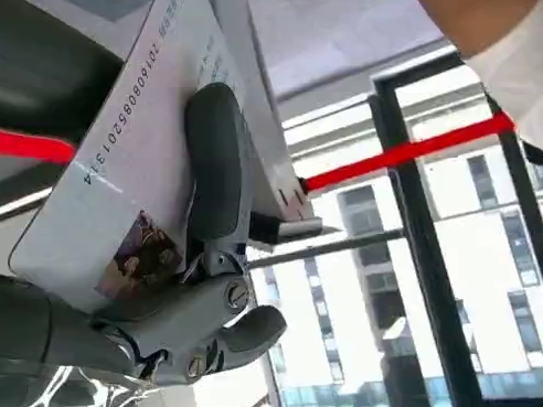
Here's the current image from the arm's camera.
### Compare the depth of the spot at pixel (522,9) and the spot at pixel (509,269). Which is farther?
A. the spot at pixel (522,9)
B. the spot at pixel (509,269)
B. the spot at pixel (509,269)

### What is the direct line distance between the spot at pixel (219,404) and the spot at pixel (526,338)?
A. 174 centimetres
B. 372 centimetres
A. 174 centimetres

### From where this photo was taken, how far away is the spot at pixel (297,365)?
A. 337 centimetres
B. 1750 centimetres
C. 583 centimetres
D. 1010 centimetres
A. 337 centimetres

